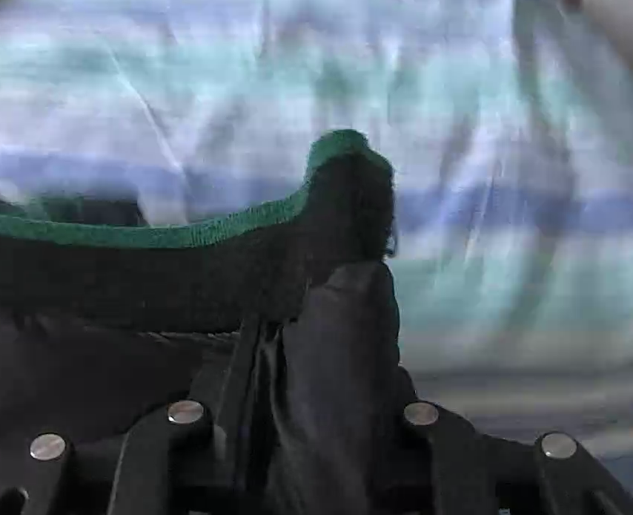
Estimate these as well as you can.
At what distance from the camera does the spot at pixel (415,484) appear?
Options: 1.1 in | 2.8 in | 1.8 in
2.8 in
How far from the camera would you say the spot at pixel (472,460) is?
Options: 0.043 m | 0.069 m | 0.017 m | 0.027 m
0.069 m
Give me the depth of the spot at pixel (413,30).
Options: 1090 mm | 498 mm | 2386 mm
498 mm
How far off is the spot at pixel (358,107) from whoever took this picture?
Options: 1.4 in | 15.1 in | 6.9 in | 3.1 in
15.1 in
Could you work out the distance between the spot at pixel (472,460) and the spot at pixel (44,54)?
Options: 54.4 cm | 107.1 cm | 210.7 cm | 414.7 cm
54.4 cm
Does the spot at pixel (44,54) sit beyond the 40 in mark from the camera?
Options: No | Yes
No
